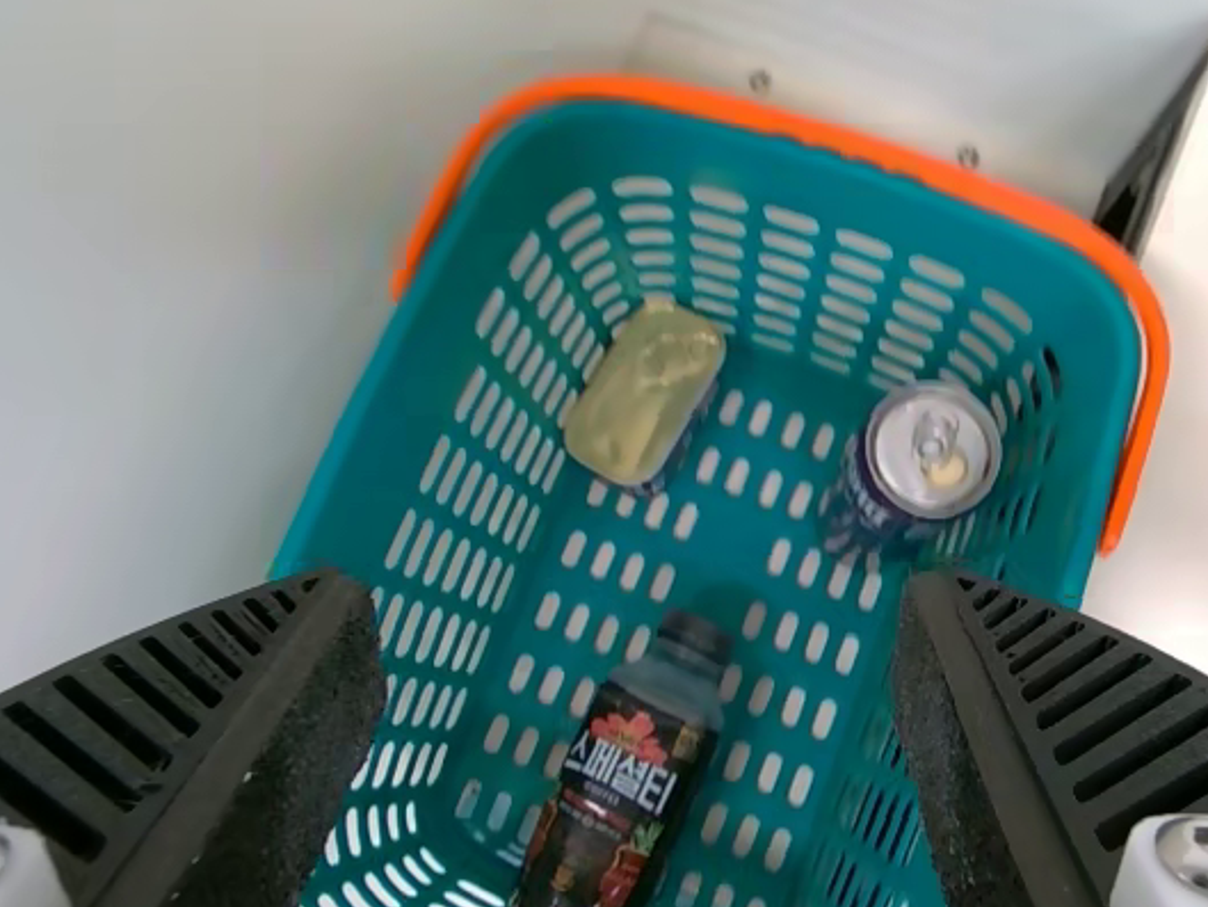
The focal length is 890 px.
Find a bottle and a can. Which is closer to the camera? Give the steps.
Bottle: at (640, 752), depth ≈ 41.3 cm
Can: at (919, 467), depth ≈ 35.3 cm
Compare the depths: 35.3 < 41.3
Closer: can
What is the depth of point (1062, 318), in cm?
35.1
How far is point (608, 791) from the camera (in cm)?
41.0
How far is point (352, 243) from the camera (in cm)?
40.4
